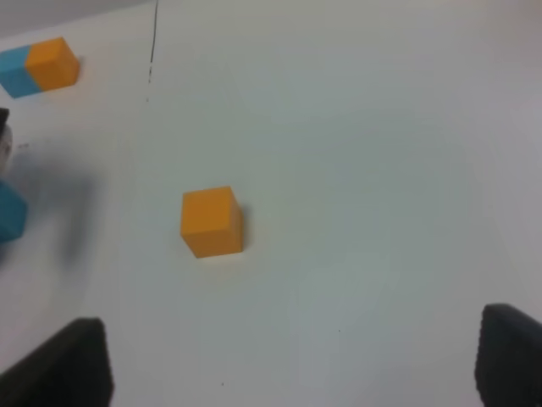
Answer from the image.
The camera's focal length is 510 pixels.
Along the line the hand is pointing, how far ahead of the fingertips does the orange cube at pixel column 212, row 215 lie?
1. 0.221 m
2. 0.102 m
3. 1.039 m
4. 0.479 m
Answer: 1. 0.221 m
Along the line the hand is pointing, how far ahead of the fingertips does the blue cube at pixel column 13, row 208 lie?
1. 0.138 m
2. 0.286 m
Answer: 2. 0.286 m
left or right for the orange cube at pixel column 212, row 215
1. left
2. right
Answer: 1. left
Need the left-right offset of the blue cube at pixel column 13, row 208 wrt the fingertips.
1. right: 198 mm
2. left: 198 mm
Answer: 2. left: 198 mm
